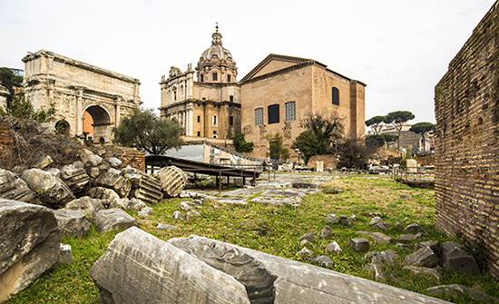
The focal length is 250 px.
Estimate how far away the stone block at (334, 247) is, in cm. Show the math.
Opposite edges: (331, 242), (339, 253)
Physical size ~ 18.1 cm
Apparent size = sqrt((339 - 331)**2 + (253 - 242)**2) = 14 px
Distance = focal length * physical size / apparent size = 250 * 18.1 / 14 = 323.2 cm
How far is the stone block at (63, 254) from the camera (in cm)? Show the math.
Opposite edges: (61, 243), (61, 265)
Physical size ~ 24.7 cm
Apparent size = 265 - 243 = 22 px
Distance = focal length * physical size / apparent size = 250 * 24.7 / 22 = 280.7 cm
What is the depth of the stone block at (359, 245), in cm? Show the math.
Opposite edges: (347, 244), (369, 244)
Physical size ~ 29.8 cm
Apparent size = 369 - 347 = 22 px
Distance = focal length * physical size / apparent size = 250 * 29.8 / 22 = 338.6 cm
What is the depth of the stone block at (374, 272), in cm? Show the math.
Opposite edges: (365, 265), (386, 280)
Physical size ~ 27.1 cm
Apparent size = sqrt((386 - 365)**2 + (280 - 265)**2) = 26 px
Distance = focal length * physical size / apparent size = 250 * 27.1 / 26 = 260.6 cm
